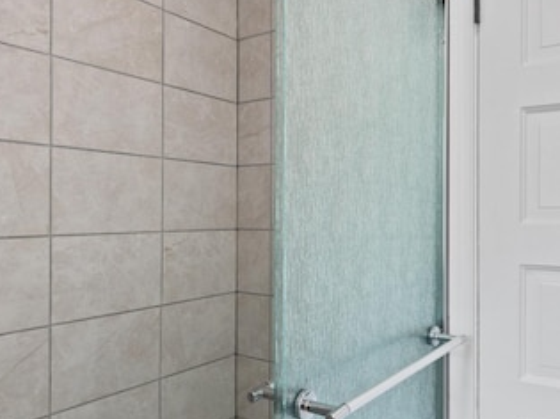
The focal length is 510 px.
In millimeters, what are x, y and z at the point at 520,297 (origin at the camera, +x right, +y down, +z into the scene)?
(566, 206, 1138)

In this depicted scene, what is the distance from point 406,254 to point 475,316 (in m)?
0.27

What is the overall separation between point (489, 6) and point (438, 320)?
78cm

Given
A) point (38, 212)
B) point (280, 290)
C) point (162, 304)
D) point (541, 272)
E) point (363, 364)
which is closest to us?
point (280, 290)

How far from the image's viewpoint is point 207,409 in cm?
176

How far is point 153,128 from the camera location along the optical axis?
161cm

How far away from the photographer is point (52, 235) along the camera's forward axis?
137cm

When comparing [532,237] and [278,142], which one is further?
[532,237]

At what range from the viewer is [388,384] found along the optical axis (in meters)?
0.93

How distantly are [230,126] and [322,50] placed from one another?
106 cm

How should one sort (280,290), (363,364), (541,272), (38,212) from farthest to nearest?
1. (38,212)
2. (541,272)
3. (363,364)
4. (280,290)

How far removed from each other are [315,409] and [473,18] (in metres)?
0.97

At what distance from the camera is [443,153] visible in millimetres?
1244

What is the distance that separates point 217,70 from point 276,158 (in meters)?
1.17

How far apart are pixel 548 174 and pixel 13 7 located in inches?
51.8

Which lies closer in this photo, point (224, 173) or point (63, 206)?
point (63, 206)

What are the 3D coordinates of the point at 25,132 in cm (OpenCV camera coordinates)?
(-61, -19, 131)

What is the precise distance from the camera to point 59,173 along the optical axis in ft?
4.52

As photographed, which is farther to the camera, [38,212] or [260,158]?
[260,158]

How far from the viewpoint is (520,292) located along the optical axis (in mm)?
1138

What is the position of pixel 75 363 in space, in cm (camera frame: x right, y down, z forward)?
(-54, 41, 141)

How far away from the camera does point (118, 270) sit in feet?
4.97

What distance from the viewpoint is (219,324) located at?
5.95 ft
